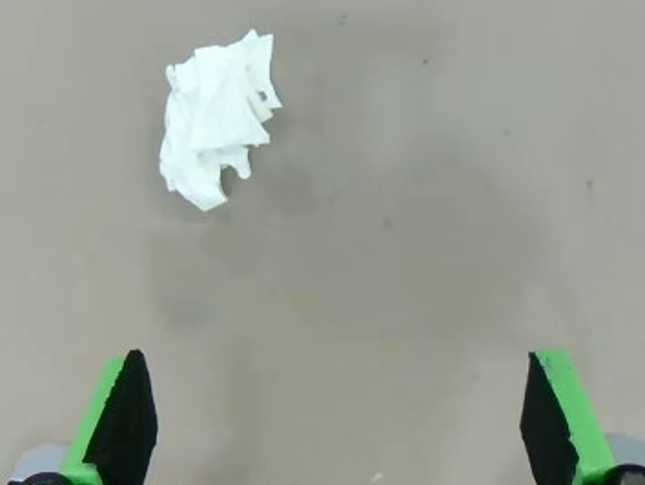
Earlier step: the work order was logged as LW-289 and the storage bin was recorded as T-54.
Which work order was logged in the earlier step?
The work order logged was LW-289.
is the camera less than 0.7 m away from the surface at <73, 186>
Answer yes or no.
Yes
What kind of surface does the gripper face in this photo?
It faces a plain, flat, greyish-beige surface with a few small specks and faint shadows.
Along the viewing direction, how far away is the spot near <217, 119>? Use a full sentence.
Along the camera's viewing axis, the spot near <217, 119> is 0.245 m out.
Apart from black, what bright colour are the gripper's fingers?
Bright green
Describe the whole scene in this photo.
A crumpled white item that looks like tissue or thin cloth lies on a plain greyish-beige surface, towards the upper left. Two green and black gripper fingers reach in from the lower left and lower right corners, with open space between them.
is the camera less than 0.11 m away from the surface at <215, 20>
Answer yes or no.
No
